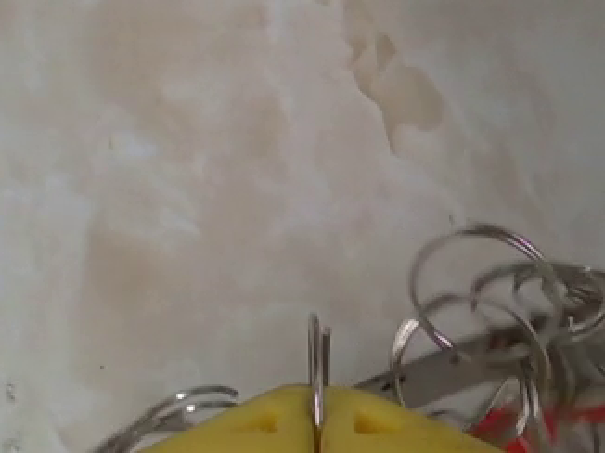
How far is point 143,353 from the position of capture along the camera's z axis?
0.741 feet

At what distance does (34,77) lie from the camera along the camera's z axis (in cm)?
23.6

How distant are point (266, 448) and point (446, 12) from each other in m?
0.228

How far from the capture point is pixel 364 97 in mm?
257

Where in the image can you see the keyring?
[539, 318]

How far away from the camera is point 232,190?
241 mm

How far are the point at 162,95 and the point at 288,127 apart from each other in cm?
4.4

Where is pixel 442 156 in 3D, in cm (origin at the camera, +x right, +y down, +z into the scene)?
(5.0, -2.5, 25.9)

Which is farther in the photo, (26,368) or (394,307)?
(394,307)

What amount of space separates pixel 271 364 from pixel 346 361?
2.4 centimetres

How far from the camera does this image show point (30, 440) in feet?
0.706

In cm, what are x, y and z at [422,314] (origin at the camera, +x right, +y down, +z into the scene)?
(3.9, 2.9, 24.4)

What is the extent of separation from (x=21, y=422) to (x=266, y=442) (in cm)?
16.1

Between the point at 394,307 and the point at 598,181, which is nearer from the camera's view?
the point at 394,307

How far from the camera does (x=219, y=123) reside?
24.5 centimetres

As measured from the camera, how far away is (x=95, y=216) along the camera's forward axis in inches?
9.11

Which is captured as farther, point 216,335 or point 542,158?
point 542,158

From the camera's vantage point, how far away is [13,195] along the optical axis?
0.228m
